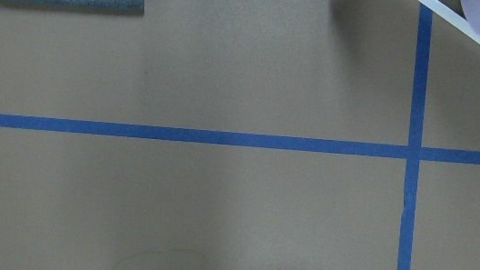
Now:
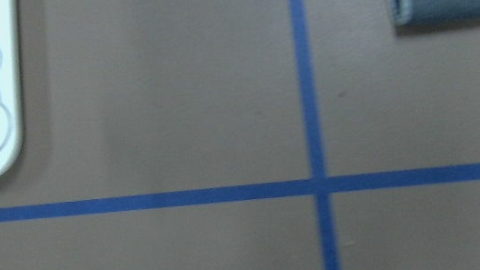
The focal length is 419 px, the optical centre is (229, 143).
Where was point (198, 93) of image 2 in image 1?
out of view
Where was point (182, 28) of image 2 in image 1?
out of view
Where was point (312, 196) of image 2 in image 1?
out of view
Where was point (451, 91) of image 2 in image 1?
[15, 57]
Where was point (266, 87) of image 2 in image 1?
out of view
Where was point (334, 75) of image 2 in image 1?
out of view
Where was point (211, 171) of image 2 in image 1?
out of view
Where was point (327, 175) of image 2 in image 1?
out of view
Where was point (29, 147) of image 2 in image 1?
out of view
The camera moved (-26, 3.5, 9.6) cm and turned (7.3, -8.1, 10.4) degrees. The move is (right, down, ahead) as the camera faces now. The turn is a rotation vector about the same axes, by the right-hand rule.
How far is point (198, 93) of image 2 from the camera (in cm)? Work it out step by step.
Same point in image 1: out of view, so can't triangulate
Depth ≈ 28.7 cm
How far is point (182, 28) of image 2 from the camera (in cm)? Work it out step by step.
Same point in image 1: out of view, so can't triangulate
Depth ≈ 29.3 cm
